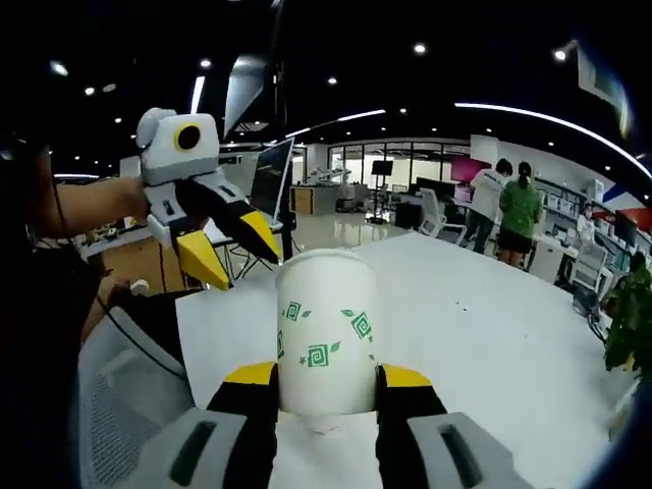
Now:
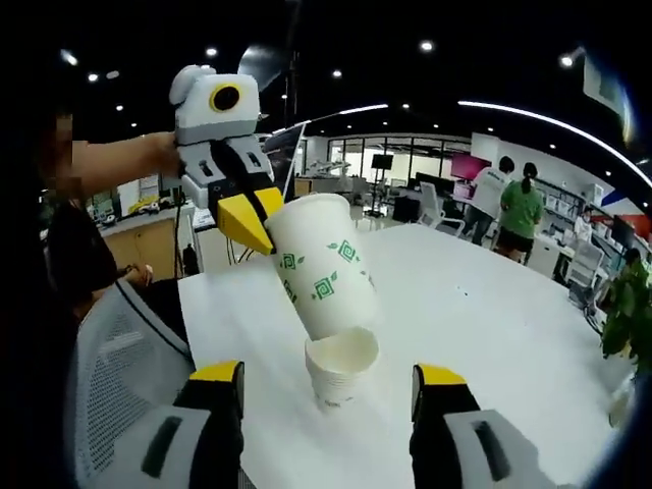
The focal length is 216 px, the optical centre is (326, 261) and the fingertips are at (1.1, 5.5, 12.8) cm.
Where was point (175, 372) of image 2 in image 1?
[172, 392]
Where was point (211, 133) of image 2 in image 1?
[177, 173]
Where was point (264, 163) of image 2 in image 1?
[238, 193]
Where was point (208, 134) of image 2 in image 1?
[174, 174]
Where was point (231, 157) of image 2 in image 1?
[202, 192]
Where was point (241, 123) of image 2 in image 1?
[204, 161]
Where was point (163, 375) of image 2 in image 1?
[160, 396]
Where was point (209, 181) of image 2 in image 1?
[170, 220]
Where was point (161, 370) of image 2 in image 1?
[161, 391]
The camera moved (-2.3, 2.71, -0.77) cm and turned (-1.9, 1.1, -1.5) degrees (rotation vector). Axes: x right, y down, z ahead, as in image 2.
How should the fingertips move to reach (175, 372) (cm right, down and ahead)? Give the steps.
Same point in image 1: (172, 392)
Lens distortion: too large to triangulate
Depth by eye ≈ 22.3 cm
Right of the camera ≈ -21.8 cm
Down from the camera ≈ 16.0 cm
From the fingertips = (right, down, depth) − fingertips = (-21.8, 16.0, 22.3) − (1.1, 5.5, 12.8) = (-22.9, 10.5, 9.5) cm
Would the fingertips close on that exact spot? no
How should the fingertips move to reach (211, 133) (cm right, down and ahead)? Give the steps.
Same point in image 1: (177, 173)
Lens distortion: too large to triangulate
Depth by eye ≈ 14.7 cm
Right of the camera ≈ -10.3 cm
Down from the camera ≈ -11.4 cm
From the fingertips = (right, down, depth) − fingertips = (-10.3, -11.4, 14.7) − (1.1, 5.5, 12.8) = (-11.4, -16.9, 1.9) cm
Would the fingertips close on that exact spot? no
